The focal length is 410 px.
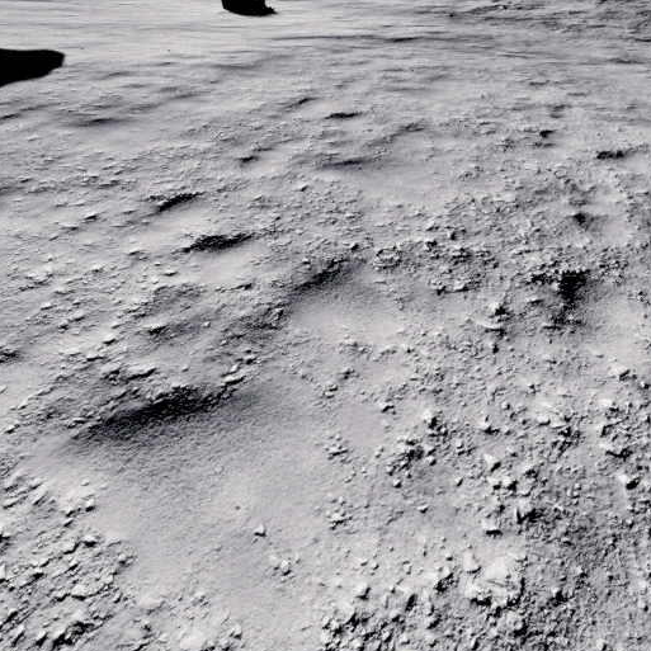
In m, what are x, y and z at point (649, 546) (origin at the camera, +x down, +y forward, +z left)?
(1.11, 2.10, -1.63)

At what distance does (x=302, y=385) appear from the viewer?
8.89ft

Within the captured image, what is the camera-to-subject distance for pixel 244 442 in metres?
2.39

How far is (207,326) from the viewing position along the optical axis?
306 centimetres

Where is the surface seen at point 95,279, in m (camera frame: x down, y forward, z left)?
(-0.39, 3.44, 1.96)

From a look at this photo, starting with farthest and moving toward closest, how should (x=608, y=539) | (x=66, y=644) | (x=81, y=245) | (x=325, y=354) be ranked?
(x=81, y=245)
(x=325, y=354)
(x=608, y=539)
(x=66, y=644)

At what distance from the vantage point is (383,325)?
3165 mm

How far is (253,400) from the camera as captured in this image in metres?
2.60

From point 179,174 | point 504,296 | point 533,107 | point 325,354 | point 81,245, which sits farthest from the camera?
point 533,107

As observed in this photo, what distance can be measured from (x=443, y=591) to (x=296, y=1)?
26143mm

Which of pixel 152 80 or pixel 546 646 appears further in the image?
pixel 152 80

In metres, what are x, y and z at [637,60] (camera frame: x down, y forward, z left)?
(-9.00, 13.60, -10.58)

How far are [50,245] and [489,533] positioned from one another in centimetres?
424

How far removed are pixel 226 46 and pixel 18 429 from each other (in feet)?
39.2

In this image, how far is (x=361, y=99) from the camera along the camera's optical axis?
7.50 metres

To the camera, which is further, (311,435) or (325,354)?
(325,354)

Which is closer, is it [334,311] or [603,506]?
[603,506]

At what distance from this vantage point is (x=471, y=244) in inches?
160

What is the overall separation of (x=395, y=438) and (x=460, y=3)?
27717mm

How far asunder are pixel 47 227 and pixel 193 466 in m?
3.24

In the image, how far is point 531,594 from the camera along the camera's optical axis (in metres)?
1.92

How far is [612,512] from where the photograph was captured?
2.22 metres

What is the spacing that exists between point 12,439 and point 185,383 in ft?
3.23
